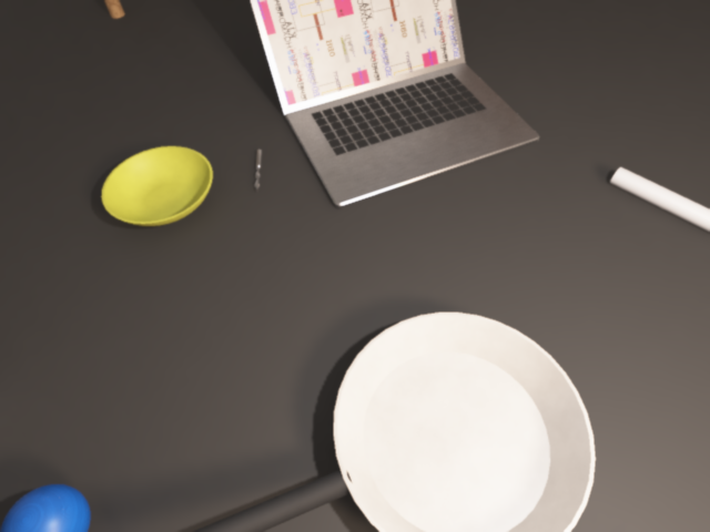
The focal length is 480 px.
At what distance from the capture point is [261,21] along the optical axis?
740 millimetres

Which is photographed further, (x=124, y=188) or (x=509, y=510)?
(x=124, y=188)

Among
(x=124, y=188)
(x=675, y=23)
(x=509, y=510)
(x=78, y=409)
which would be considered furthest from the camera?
(x=675, y=23)

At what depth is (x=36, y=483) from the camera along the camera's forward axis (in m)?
0.474

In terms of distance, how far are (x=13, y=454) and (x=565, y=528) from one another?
1.747 feet

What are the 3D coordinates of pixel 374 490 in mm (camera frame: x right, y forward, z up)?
(18, 450, -211)

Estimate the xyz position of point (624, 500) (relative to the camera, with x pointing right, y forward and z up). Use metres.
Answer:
(0.252, 0.450, -0.220)

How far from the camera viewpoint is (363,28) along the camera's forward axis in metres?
0.789

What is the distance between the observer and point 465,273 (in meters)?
0.607

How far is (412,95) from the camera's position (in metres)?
0.806

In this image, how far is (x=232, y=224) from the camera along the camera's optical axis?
0.666 meters

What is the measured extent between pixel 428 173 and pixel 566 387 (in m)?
0.353

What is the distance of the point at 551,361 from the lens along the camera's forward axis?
486 mm

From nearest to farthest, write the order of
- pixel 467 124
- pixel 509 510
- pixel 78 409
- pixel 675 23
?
pixel 509 510, pixel 78 409, pixel 467 124, pixel 675 23

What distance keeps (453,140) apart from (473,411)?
0.420 m

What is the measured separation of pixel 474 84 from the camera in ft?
2.689

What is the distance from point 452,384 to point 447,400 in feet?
0.064

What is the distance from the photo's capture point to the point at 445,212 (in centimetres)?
66.8

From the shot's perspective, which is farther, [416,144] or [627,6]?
[627,6]

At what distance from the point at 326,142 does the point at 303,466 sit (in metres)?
0.473

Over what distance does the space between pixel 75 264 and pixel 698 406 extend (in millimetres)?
752

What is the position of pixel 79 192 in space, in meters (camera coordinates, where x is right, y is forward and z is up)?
(-0.409, 0.712, 0.109)

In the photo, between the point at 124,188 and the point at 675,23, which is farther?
the point at 675,23
